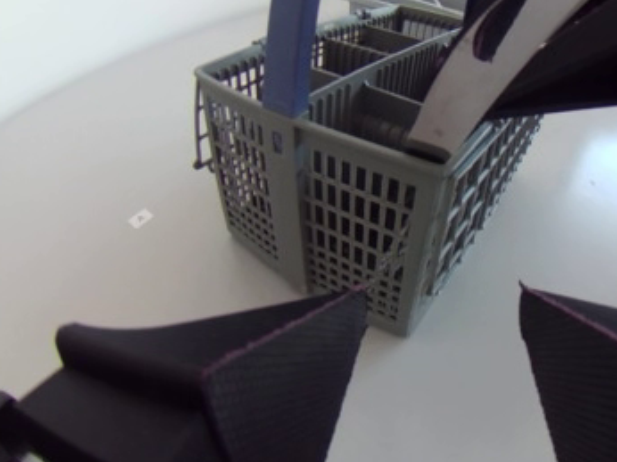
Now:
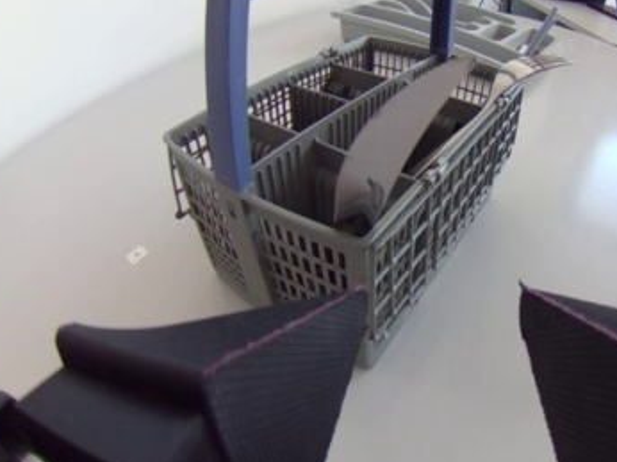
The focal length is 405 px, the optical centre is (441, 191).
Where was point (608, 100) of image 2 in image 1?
hidden
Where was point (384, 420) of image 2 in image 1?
[428, 391]
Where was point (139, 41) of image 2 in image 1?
[144, 12]
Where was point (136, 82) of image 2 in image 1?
[138, 54]
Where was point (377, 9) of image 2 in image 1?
out of view
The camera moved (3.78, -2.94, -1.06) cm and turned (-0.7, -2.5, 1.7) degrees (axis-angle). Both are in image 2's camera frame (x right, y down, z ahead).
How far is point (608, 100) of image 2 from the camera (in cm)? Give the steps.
In image 1: hidden, so can't triangulate
Depth by eye ≈ 61.4 cm
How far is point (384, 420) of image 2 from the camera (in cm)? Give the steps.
In image 1: (428, 391)
Lens distortion: too large to triangulate
Depth by eye ≈ 20.4 cm
